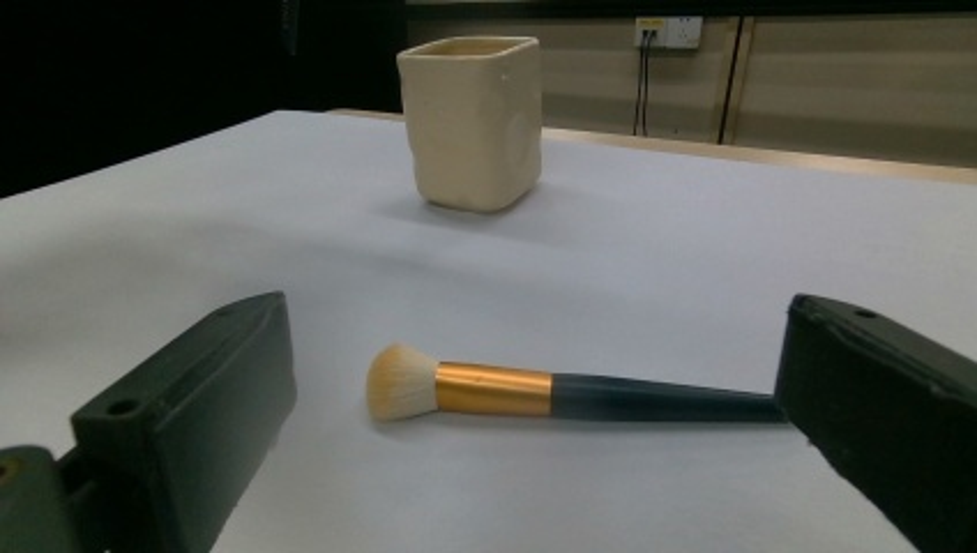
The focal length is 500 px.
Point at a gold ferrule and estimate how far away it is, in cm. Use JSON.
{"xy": [475, 388], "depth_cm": 19.9}
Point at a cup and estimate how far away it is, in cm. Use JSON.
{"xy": [468, 74], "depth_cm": 30.9}
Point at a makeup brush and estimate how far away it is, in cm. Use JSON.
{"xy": [415, 385], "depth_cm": 19.9}
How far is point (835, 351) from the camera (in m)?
0.074
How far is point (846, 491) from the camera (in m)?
0.165
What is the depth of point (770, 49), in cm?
127.0
